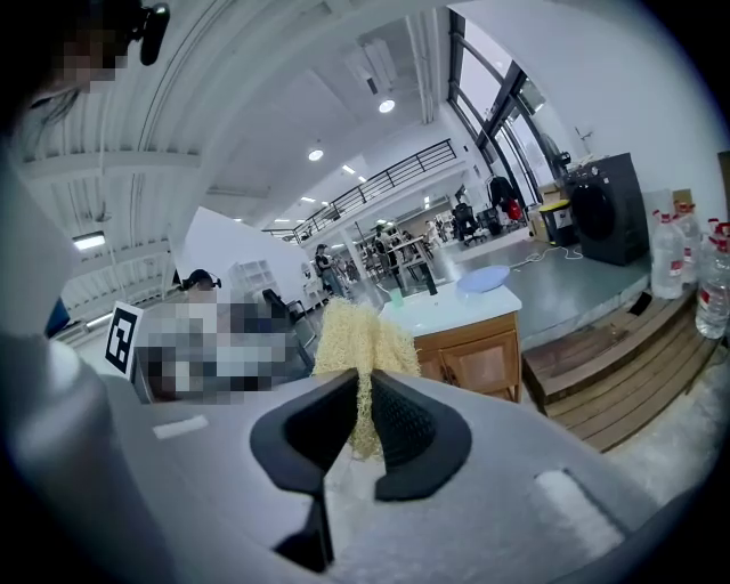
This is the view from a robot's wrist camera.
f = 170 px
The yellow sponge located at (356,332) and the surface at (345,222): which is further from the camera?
the surface at (345,222)

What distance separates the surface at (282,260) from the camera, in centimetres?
482.4 centimetres

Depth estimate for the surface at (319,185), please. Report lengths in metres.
6.123 metres

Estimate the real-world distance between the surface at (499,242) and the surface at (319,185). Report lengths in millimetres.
6275 millimetres

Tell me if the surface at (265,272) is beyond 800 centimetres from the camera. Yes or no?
no

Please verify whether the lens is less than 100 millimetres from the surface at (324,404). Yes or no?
yes

